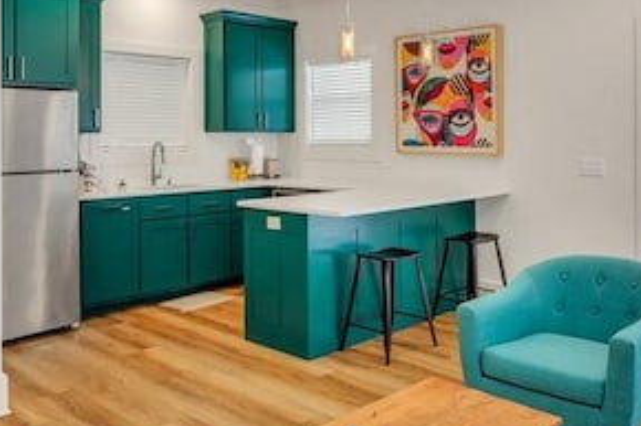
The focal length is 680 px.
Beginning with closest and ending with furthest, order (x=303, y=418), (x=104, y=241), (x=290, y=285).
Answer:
1. (x=303, y=418)
2. (x=290, y=285)
3. (x=104, y=241)

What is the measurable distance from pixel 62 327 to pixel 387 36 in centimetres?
341

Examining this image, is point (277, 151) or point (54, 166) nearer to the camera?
point (54, 166)

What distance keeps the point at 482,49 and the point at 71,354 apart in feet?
11.7

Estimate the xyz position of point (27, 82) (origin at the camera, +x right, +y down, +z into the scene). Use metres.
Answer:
(-1.93, -0.87, 4.53)

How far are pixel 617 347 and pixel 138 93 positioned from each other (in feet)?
15.5

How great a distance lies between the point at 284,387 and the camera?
3787 millimetres

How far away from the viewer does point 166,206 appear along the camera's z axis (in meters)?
5.56

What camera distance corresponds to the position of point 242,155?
6.81 metres

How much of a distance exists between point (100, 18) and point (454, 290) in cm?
347

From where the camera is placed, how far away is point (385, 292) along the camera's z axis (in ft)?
13.6

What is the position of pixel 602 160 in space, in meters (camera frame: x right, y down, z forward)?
(1.94, -0.37, 4.56)

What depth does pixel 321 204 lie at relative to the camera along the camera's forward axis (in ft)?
14.0

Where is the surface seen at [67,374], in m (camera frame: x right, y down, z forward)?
(-1.42, 0.89, 4.07)

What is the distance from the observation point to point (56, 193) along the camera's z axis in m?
4.79

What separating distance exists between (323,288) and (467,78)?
2151 millimetres

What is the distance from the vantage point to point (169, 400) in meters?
3.65

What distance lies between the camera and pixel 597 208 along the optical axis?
15.2 feet

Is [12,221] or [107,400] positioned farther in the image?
[12,221]

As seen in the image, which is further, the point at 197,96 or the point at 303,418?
the point at 197,96

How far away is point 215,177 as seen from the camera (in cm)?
662

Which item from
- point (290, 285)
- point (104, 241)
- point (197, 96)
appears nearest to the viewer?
point (290, 285)

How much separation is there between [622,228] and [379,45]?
8.40ft
